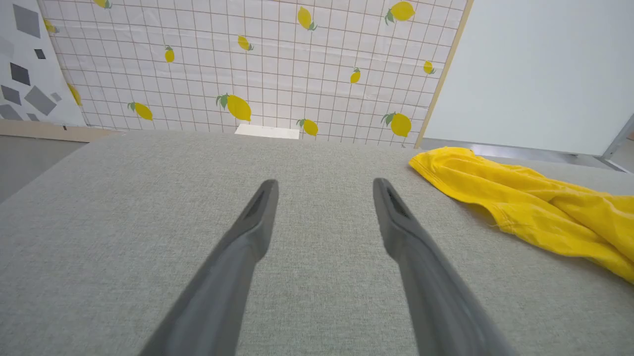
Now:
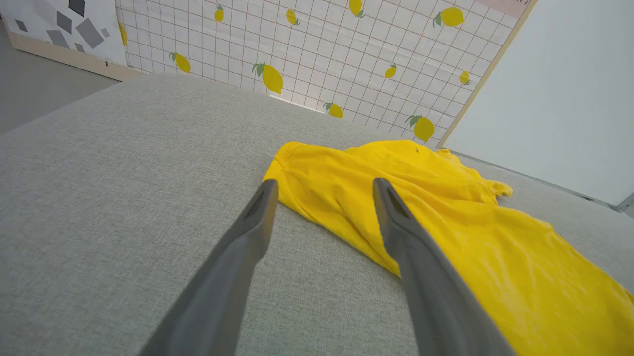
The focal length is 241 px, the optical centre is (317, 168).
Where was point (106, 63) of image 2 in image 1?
[64, 127]
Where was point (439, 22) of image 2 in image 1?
[391, 19]
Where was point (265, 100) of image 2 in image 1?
[228, 140]
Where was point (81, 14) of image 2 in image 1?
[27, 83]
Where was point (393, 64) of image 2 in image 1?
[356, 69]
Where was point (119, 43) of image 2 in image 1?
[73, 105]
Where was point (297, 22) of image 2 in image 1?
[251, 47]
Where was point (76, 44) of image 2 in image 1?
[29, 115]
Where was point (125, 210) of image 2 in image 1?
[74, 330]
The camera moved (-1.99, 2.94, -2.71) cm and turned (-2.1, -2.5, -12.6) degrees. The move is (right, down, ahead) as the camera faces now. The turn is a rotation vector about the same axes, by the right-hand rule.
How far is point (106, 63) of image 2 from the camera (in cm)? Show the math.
Match in image 1: (64, 127)
Lens distortion: too large to triangulate
Depth ~ 90.0 cm
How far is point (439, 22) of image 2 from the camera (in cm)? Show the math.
Match in image 1: (391, 19)
Lens distortion: small
Corrected for the turn = (391, 19) rotated by (2.1, 2.5, 12.6) degrees = (438, 26)
Parallax in y = 26 - 22 = 4 px, too small to triangulate
Depth ~ 69.5 cm
